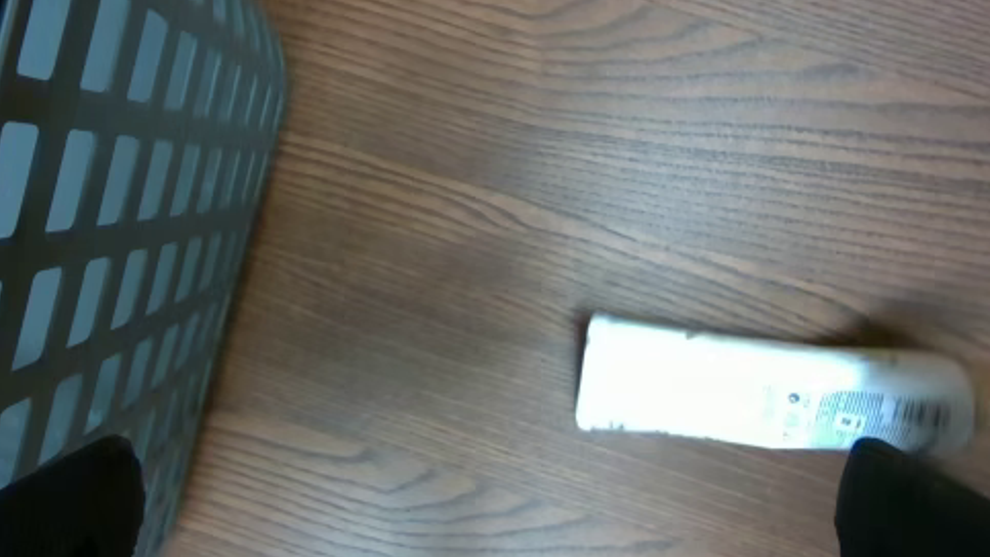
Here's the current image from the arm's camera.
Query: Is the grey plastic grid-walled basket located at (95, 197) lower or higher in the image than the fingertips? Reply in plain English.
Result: The grey plastic grid-walled basket located at (95, 197) is higher in the image.
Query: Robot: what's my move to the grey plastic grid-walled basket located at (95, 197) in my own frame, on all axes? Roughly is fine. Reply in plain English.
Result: Approximately 103 mm to the left, 4 mm up and 94 mm forward.
